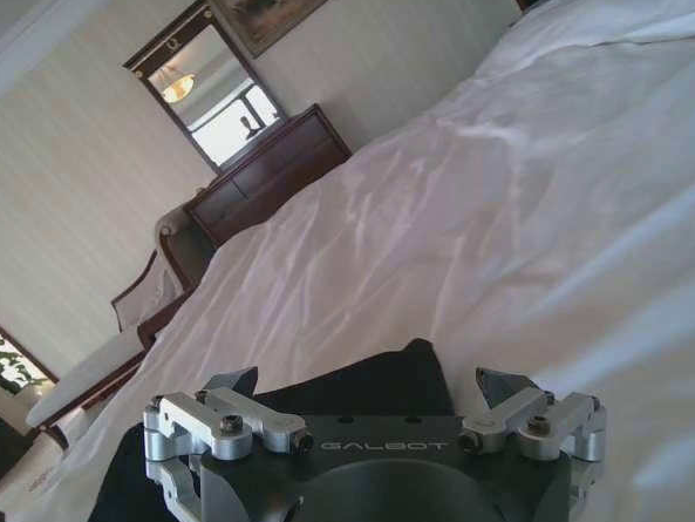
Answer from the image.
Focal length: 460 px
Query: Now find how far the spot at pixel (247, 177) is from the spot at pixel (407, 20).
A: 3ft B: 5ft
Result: B: 5ft
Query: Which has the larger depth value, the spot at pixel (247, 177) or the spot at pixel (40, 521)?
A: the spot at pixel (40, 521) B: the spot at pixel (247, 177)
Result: B: the spot at pixel (247, 177)
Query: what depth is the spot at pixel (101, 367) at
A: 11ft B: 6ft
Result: A: 11ft
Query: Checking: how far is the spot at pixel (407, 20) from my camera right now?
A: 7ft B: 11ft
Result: B: 11ft
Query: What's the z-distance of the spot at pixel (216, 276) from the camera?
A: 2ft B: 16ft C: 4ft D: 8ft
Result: C: 4ft
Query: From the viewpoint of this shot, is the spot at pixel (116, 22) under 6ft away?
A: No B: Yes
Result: A: No
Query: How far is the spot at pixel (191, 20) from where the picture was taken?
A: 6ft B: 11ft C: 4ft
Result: B: 11ft
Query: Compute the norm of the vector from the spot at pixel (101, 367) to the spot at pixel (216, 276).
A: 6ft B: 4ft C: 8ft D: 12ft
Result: C: 8ft
